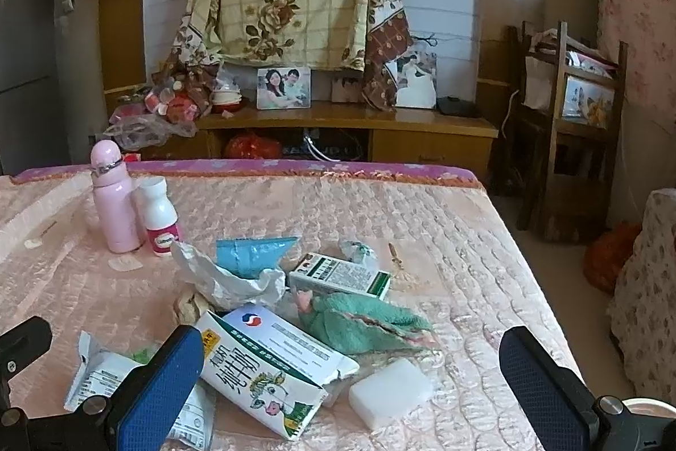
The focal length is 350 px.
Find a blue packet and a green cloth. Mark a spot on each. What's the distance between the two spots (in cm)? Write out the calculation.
Blue packet: pixel (255, 250), depth ≈ 31.2 cm
Green cloth: pixel (366, 321), depth ≈ 29.9 cm
Gap in the image plane ≈ 11.7 cm
Depth gap = 31.2 − 29.9 = 1.3 cm
Distance = √(gap in the image plane² + depth gap²) = √(11.7² + 1.3²) = 11.8 cm
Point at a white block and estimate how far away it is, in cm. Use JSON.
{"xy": [389, 392], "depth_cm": 25.2}
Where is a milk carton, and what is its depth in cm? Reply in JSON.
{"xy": [275, 375], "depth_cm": 23.9}
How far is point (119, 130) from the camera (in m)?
1.301
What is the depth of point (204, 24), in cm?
129.7
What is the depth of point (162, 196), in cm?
42.3
